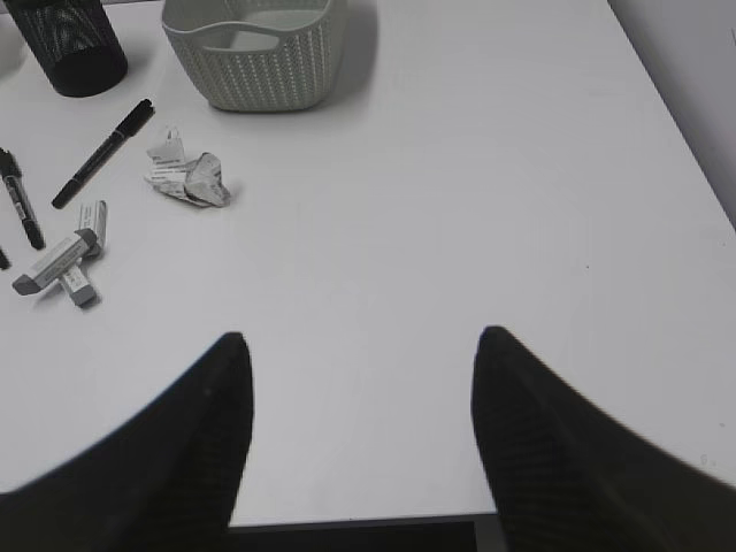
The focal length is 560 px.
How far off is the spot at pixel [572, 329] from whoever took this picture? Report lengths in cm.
Close to 37.8 cm.
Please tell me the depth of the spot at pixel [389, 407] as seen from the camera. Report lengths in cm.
Looks like 35.3 cm.
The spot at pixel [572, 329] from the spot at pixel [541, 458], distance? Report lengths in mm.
It comes to 315 mm.
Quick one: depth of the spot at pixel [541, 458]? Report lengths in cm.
Its depth is about 8.3 cm.
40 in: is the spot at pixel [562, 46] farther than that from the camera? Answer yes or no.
no
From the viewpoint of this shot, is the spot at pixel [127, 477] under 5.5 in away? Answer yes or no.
yes
